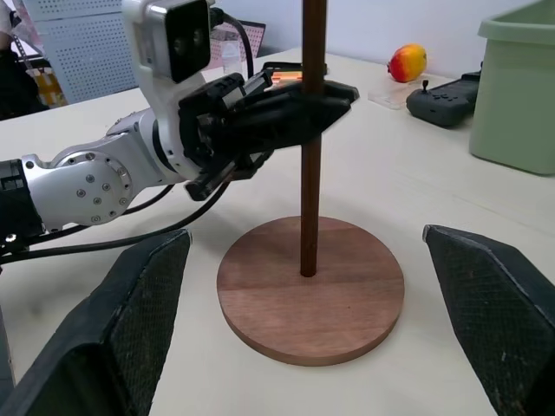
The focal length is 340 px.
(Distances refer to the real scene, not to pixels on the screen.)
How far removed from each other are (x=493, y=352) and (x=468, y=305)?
0.011m

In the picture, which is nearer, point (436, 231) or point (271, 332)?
point (436, 231)

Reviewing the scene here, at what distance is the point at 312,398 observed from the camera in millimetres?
201

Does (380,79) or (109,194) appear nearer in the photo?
(109,194)

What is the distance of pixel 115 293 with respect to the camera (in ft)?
0.213

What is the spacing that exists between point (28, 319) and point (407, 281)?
0.970 ft

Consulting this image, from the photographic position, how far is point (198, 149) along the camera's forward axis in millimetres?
217

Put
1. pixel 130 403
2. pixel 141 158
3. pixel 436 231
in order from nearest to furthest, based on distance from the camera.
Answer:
pixel 130 403, pixel 436 231, pixel 141 158

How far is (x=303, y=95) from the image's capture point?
178mm

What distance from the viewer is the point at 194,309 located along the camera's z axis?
0.257 m

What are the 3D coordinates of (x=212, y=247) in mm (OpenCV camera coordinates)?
(-55, 35, 311)

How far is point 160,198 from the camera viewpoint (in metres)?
0.347

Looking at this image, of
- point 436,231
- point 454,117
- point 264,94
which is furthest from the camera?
point 454,117

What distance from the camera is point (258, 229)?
0.308m

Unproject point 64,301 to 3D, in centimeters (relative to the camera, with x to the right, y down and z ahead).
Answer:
(-16.6, 7.3, 27.0)

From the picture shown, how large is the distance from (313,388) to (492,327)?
160 millimetres

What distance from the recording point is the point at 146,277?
7.1 centimetres

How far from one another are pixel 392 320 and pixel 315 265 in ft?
0.212

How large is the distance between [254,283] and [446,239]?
18.4cm

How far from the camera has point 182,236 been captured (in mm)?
94

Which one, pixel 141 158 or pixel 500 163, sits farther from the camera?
pixel 500 163

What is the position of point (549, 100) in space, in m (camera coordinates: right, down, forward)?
(0.278, -0.109, 0.337)

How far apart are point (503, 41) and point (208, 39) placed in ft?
0.984
